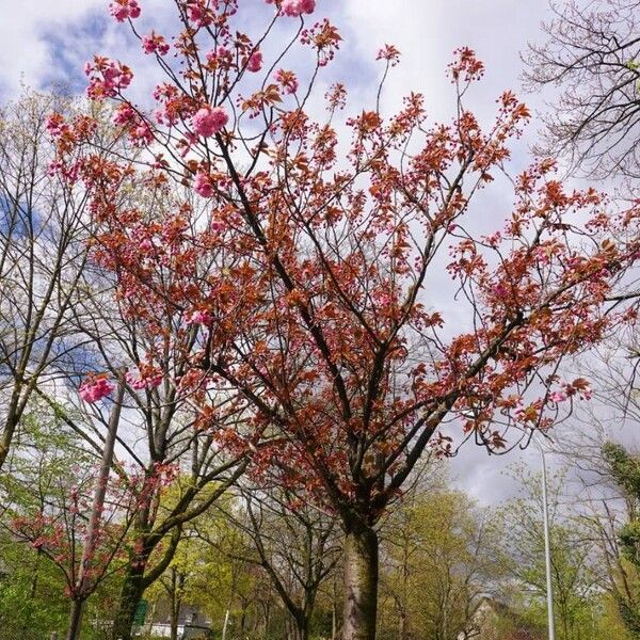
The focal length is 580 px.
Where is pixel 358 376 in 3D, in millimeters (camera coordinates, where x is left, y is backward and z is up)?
(-430, -6422, -618)

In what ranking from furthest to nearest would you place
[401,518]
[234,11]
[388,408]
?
1. [401,518]
2. [388,408]
3. [234,11]

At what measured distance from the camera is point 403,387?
7.30 m

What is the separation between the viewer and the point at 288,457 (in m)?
7.19

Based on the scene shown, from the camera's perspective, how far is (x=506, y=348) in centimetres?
571

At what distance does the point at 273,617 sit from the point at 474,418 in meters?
42.7

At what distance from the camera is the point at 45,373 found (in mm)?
11250

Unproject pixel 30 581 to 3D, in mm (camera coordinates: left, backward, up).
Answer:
(6491, -13039, -5869)

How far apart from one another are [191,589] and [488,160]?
25.8 metres

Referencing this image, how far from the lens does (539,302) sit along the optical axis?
18.6ft

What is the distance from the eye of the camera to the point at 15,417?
11.0 meters

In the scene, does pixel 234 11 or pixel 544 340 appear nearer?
pixel 234 11

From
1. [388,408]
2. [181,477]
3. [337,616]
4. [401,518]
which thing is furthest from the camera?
[337,616]

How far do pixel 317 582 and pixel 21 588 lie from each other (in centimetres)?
666

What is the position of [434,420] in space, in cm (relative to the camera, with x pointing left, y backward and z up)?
(-108, -550, -95)

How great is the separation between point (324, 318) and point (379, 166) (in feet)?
5.18

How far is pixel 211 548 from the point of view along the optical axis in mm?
21594

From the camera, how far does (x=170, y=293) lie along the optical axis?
5.88 metres

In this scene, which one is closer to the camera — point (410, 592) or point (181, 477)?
point (181, 477)

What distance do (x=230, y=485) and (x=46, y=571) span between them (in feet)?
20.0

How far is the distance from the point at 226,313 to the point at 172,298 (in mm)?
896

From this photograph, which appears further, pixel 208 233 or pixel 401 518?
pixel 401 518

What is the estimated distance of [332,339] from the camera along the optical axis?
6.44 m
